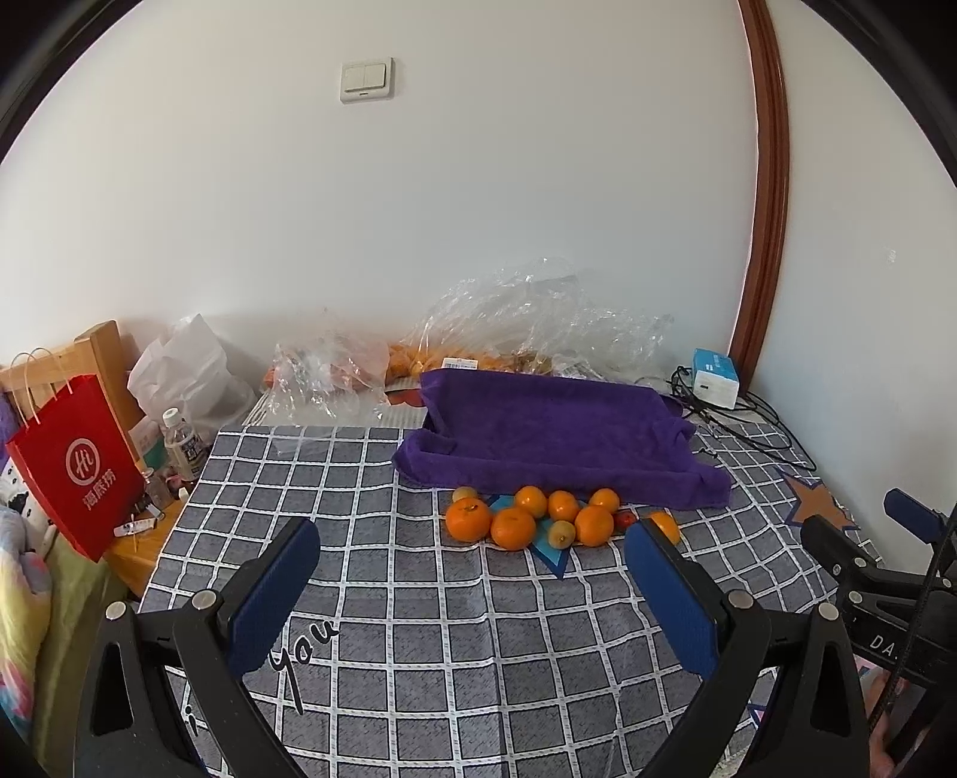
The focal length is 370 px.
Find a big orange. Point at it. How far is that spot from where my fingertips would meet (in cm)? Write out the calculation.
Where the fingertips would meet: at (472, 510), depth ~ 13.1 cm
Big orange: at (513, 525), depth ~ 31.5 cm
Ahead = object depth - fingertip depth = 31.5 - 13.1 = 18.4 cm
Right of the fingertips ~ 3.6 cm
Down from the fingertips ~ 6.3 cm
Straight-line distance = sqrt(ahead**2 + right**2 + down**2) = sqrt(18.4**2 + 3.6**2 + 6.3**2) = 19.8 cm
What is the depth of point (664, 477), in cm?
35.8
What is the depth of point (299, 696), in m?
0.185
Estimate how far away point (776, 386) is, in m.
0.586
